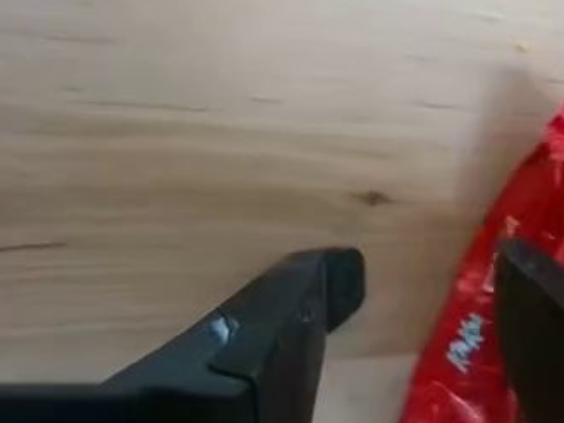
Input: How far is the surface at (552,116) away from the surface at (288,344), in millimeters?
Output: Around 75 millimeters.
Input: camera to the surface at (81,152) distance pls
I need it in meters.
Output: 0.091 meters from the camera.
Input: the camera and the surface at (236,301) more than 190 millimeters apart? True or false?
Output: false
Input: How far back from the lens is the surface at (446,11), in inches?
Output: I'd estimate 3.9 inches.
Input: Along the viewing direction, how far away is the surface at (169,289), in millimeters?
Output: Depth: 100 millimeters.
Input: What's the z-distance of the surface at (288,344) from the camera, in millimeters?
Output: 72 millimeters, roughly.
